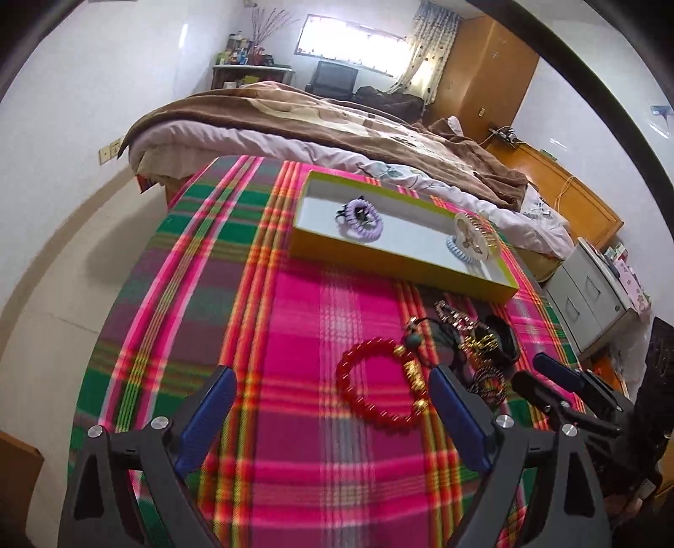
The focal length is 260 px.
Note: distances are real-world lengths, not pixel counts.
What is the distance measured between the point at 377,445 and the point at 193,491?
0.119m

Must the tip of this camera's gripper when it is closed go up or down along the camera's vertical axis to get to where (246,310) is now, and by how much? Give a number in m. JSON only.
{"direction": "up", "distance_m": 0.023}

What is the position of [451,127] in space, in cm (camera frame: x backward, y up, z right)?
(-164.4, 137.5, 96.4)

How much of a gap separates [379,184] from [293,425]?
411mm

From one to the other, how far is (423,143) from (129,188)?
171.3 cm

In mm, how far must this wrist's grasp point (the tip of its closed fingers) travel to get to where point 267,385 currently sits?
56

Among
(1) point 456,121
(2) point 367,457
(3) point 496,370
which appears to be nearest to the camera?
(2) point 367,457

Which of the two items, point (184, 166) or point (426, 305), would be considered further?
point (184, 166)

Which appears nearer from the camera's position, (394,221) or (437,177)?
(394,221)

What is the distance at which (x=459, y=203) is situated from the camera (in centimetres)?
71.8

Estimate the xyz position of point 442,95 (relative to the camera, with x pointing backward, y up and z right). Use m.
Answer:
(-1.864, 2.023, 1.092)

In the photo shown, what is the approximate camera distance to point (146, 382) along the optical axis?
0.426ft

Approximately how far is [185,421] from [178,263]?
6.83 inches

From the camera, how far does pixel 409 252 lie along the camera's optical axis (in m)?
0.301

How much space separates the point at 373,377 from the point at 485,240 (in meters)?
0.240

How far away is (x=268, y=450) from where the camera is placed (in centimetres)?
12.9

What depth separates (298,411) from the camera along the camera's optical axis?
0.152m

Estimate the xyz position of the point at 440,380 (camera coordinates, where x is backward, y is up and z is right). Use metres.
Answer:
(-0.101, -0.037, 0.046)

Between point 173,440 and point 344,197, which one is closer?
point 173,440

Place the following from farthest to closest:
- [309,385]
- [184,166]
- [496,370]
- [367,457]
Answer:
[184,166]
[496,370]
[309,385]
[367,457]

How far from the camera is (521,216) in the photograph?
0.868 m

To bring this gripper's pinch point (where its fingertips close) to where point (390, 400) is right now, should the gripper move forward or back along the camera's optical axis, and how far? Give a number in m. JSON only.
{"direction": "forward", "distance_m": 0.042}

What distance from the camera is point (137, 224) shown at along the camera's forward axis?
90.7 cm

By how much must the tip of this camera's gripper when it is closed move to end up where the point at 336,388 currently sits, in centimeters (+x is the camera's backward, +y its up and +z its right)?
(-3.9, -2.9, 0.2)

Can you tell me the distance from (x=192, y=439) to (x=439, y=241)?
363 millimetres

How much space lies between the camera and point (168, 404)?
0.127 meters

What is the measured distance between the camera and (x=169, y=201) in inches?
27.06
